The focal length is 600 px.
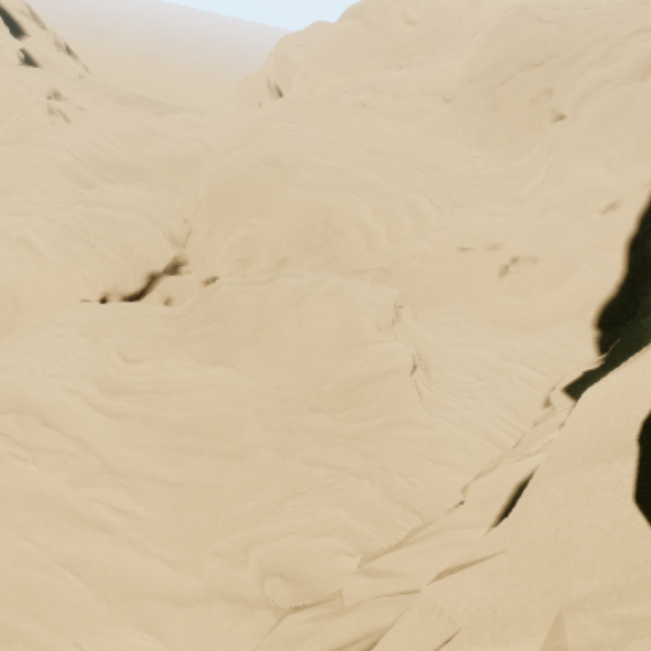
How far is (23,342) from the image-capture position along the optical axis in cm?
2346

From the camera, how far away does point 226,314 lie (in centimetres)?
2270

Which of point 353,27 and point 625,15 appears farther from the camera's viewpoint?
point 353,27

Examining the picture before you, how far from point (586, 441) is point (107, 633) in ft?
59.7

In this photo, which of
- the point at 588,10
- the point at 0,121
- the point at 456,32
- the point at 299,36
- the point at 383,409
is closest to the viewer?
the point at 383,409

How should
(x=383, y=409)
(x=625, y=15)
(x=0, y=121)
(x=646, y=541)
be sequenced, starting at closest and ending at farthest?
(x=646, y=541), (x=383, y=409), (x=625, y=15), (x=0, y=121)

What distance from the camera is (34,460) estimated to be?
20.0 meters

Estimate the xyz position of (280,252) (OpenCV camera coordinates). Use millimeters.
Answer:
(-2016, -3296, 28051)

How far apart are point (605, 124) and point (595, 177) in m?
2.23

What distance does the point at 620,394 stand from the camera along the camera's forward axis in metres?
5.01

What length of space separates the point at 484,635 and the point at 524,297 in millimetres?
23637

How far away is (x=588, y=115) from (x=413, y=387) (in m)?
15.3

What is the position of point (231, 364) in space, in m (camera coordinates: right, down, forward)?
(-3.36, 1.48, 21.87)

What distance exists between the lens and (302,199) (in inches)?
1065

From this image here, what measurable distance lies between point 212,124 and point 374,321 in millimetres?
26121

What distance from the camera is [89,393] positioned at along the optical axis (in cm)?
2152

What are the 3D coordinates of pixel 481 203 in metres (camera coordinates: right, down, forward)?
(7.14, -5.49, 27.49)

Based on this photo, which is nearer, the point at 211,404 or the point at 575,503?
the point at 575,503

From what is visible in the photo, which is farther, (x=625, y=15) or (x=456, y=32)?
(x=456, y=32)

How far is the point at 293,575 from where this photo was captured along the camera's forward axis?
15.9 meters

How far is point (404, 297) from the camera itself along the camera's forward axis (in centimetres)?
2777

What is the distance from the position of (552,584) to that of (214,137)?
38014mm

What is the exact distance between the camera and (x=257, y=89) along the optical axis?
44.8 meters
